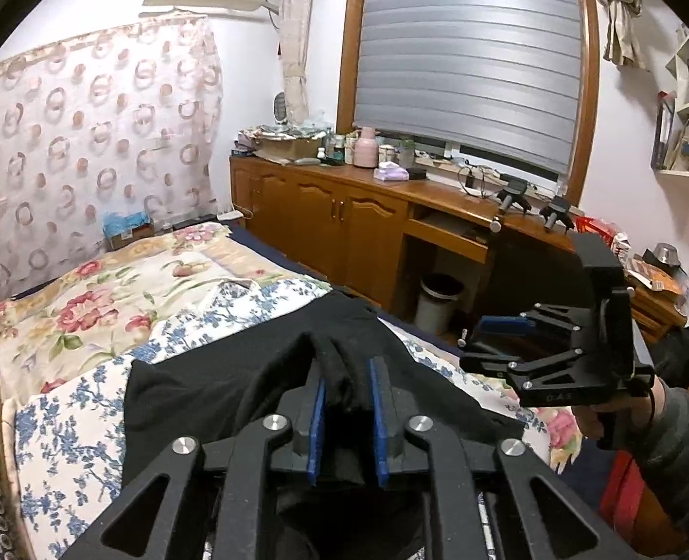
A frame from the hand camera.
Input: Verify: point (258, 99) has smaller depth from the camera than point (140, 259). True or false?
Output: false
Input: Is there a cluttered sideboard in this image? True or false?
Output: true
